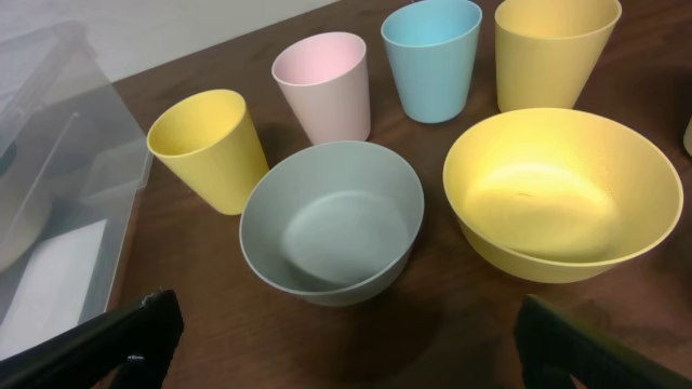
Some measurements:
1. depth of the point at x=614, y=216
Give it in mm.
218 millimetres
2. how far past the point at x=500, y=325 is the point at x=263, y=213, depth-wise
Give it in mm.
50 millimetres
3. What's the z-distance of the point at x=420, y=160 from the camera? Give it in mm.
292 millimetres
